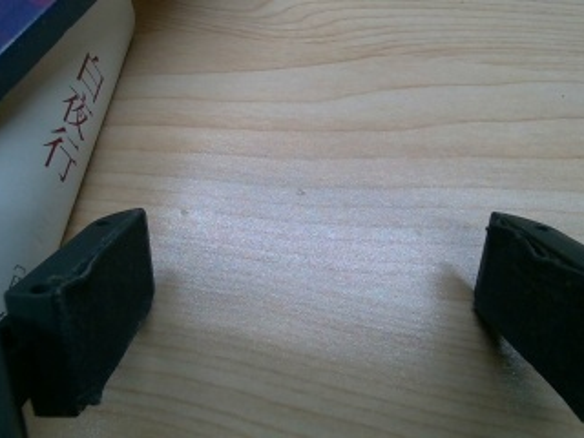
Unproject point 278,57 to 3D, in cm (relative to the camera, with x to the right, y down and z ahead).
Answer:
(-0.5, -5.6, 13.8)

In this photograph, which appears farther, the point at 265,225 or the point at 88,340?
the point at 265,225

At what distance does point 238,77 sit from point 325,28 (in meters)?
0.040

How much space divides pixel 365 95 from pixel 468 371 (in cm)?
8.7

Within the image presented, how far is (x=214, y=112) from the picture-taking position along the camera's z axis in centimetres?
12.6

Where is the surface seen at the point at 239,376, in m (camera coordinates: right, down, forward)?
(-0.012, 0.036, 0.091)

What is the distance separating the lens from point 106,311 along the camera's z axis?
0.068 m

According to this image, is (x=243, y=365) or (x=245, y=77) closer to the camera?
(x=243, y=365)

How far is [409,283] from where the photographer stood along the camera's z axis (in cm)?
10.3

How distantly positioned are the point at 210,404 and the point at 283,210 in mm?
52

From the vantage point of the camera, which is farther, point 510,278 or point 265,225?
point 265,225

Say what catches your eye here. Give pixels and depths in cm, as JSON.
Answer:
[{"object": "white-spined book", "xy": [4, 192], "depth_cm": 7.8}]

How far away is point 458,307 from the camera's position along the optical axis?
100 millimetres

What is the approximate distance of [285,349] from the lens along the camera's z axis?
9.4cm

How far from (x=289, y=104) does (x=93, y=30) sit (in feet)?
0.195

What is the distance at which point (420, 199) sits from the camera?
114 millimetres

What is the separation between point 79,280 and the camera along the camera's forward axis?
0.197 ft

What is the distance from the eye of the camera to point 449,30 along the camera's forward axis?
0.147 metres
